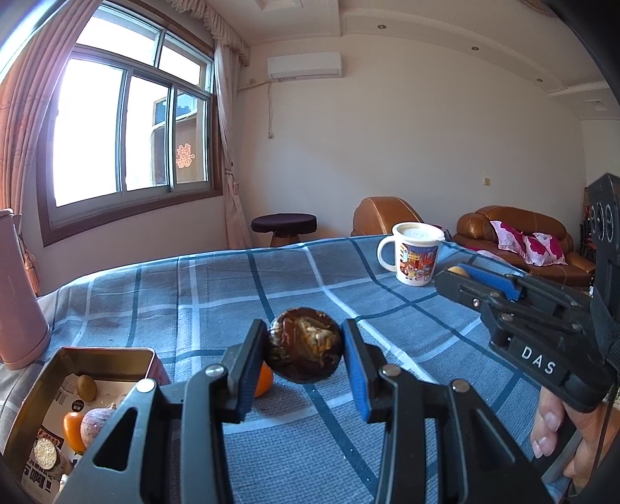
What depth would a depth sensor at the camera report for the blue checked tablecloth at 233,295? 0.35 m or so.
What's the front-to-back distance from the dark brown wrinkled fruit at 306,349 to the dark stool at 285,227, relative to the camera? 1.94 m, approximately.
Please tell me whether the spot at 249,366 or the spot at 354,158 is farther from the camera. The spot at 354,158 is further.
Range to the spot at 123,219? About 1.06 m from the camera.
